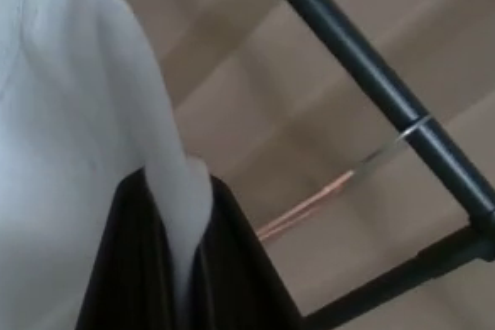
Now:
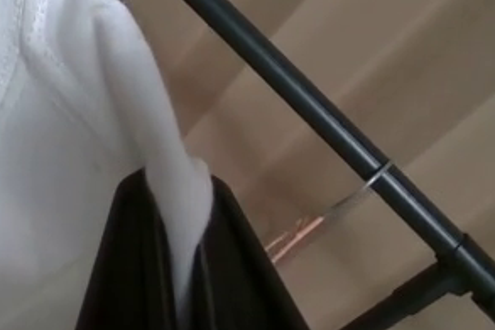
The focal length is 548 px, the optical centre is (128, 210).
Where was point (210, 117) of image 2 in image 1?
[236, 58]
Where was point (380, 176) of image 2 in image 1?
[417, 129]
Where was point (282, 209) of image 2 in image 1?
[307, 161]
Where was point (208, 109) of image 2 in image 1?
[235, 47]
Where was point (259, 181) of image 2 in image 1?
[284, 130]
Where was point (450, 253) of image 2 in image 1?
[484, 216]
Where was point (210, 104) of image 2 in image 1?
[238, 42]
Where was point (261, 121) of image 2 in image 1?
[291, 65]
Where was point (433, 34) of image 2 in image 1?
out of view
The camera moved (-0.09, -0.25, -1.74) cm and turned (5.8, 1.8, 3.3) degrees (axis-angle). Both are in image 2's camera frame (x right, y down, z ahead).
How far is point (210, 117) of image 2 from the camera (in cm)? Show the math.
Match in image 1: (236, 58)
Lens distortion: small
With the camera's turn undone = (236, 58) rotated by (-5.8, -1.8, -3.3) degrees = (209, 112)
Disparity in y = 112 - 117 = -5 px, too small to triangulate
Estimated depth ~ 68.2 cm
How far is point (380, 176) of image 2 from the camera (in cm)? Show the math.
Match in image 1: (417, 129)
Lens distortion: small
With the camera's turn undone = (417, 129) rotated by (-5.8, -1.8, -3.3) degrees = (389, 170)
Disparity in x = 389 - 380 = 9 px, too small to triangulate
Estimated depth ~ 37.1 cm
